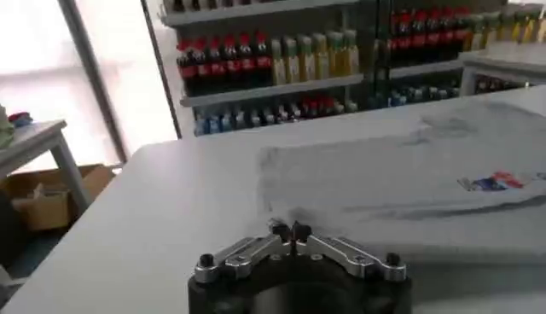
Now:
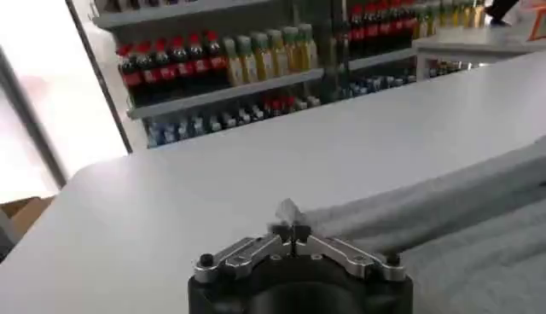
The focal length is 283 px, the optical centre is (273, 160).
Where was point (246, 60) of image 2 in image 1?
[289, 61]
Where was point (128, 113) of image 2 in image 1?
[181, 101]
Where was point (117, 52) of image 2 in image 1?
[177, 47]
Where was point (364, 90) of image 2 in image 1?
[404, 99]
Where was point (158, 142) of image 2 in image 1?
[203, 129]
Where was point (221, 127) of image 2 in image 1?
[260, 121]
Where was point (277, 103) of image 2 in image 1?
[315, 104]
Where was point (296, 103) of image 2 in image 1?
[333, 106]
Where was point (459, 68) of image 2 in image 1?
[512, 85]
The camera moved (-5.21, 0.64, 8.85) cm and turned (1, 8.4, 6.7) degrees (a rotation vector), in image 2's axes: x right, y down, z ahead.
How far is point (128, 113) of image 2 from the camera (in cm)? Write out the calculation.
In image 1: (181, 101)
Lens distortion: small
Without the rotation = (181, 101) rotated by (-1, -8.4, -6.7) degrees = (126, 117)
Parallax in y = 117 - 113 = 4 px, too small to triangulate
Depth by eye: about 116.5 cm
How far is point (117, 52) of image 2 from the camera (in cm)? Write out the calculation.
In image 1: (177, 47)
Lens distortion: small
Without the rotation = (177, 47) rotated by (-1, -8.4, -6.7) degrees = (115, 60)
Parallax in y = 60 - 52 = 8 px, too small to triangulate
Depth by eye: about 113.0 cm
